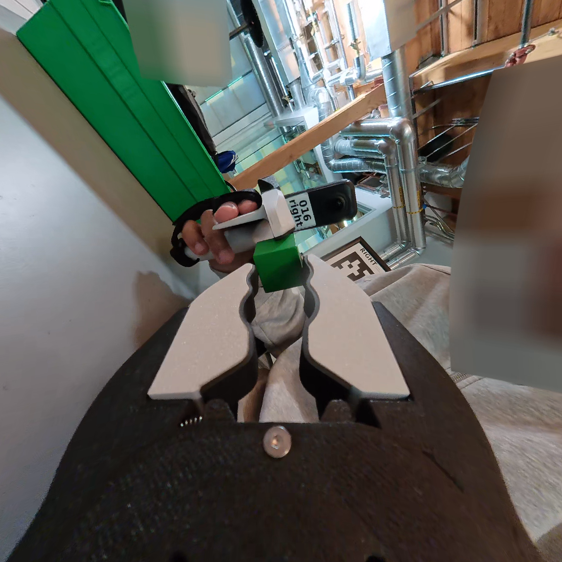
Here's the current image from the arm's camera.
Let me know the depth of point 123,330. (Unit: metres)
0.153 m from the camera.
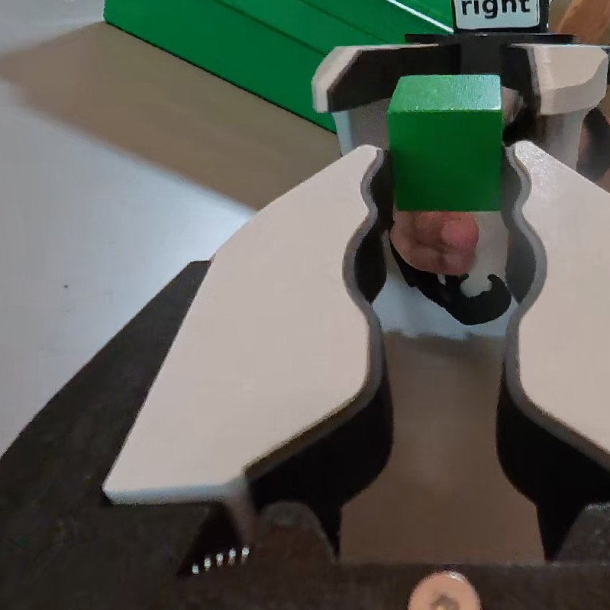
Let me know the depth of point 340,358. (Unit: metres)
0.081 m from the camera.
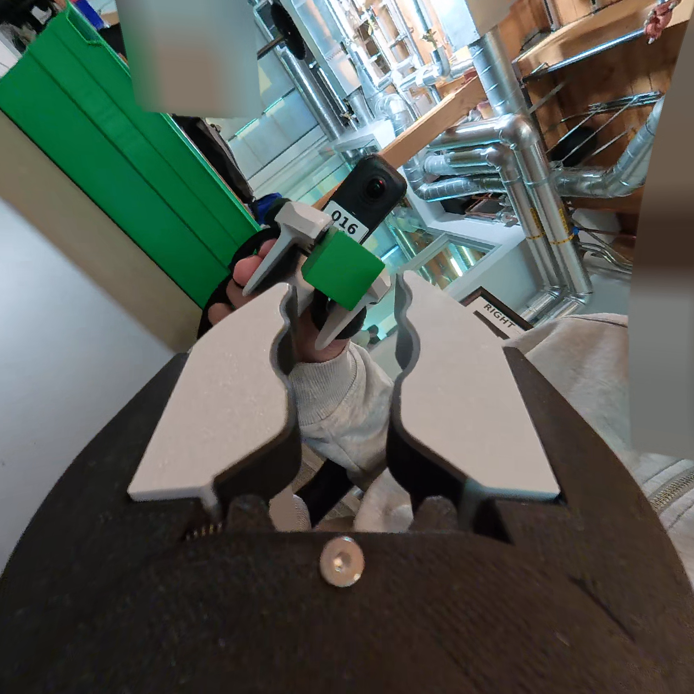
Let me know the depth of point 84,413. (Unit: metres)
0.168 m from the camera.
